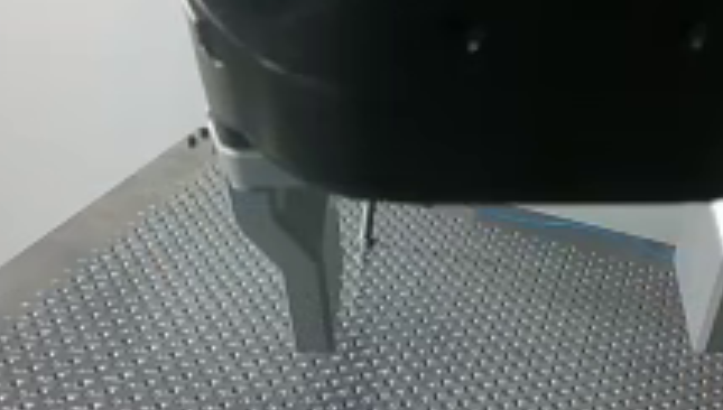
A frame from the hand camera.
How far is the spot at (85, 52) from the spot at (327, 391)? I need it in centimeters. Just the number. 111.9
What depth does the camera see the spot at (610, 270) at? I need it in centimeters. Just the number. 98.3
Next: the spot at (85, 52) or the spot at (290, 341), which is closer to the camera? spot at (290, 341)
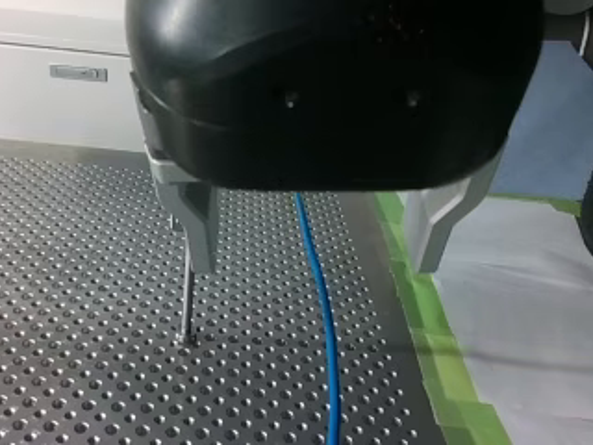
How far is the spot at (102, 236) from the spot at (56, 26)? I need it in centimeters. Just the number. 81.0
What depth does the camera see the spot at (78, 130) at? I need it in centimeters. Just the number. 121.6
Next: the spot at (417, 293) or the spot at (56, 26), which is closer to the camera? spot at (417, 293)
